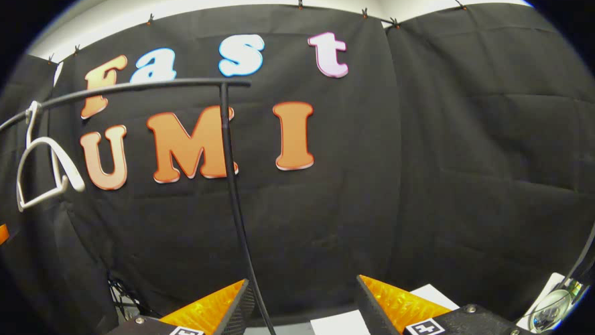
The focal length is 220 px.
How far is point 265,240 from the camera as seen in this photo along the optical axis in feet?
3.184

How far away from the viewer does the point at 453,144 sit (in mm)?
817

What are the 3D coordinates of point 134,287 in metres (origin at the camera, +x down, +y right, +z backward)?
(0.796, -1.004, -0.810)

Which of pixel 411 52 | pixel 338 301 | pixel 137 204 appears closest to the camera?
pixel 137 204

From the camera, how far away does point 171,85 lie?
0.341 metres

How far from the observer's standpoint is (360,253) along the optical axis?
44.40 inches

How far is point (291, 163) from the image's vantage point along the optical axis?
0.989m

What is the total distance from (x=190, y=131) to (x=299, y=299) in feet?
3.932

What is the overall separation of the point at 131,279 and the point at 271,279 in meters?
0.872

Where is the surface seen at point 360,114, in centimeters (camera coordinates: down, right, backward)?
(-31.8, 33.2, -106.6)

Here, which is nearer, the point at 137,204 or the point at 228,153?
the point at 228,153

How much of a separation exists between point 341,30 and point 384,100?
0.556m

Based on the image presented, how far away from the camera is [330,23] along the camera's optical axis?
99.2 centimetres

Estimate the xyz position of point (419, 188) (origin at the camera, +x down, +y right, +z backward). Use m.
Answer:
(0.119, 0.658, -1.021)

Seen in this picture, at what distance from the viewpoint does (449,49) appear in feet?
2.412

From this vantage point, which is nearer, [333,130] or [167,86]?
[167,86]

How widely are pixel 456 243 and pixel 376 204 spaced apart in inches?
20.48

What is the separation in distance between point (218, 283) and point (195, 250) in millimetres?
257

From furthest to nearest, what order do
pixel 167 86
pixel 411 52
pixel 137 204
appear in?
pixel 411 52
pixel 137 204
pixel 167 86

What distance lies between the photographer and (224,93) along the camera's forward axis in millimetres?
421

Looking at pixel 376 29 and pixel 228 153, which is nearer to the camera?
pixel 228 153

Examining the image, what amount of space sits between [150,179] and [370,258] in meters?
1.305

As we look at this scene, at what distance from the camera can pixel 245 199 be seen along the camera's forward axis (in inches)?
36.78
